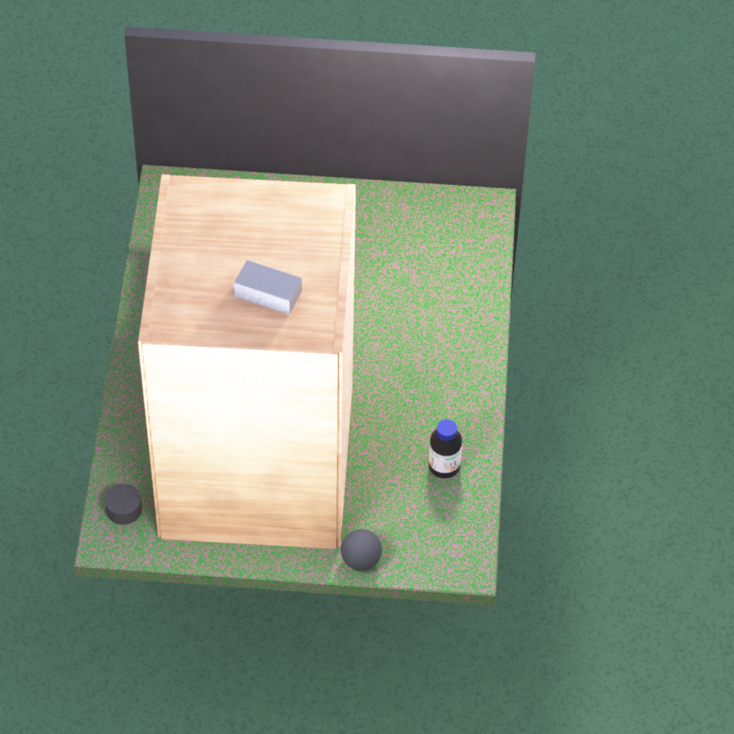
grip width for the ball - 0.06 meters
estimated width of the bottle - 0.05 meters
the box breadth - 0.05 meters
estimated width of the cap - 0.05 meters
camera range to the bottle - 3.65 meters
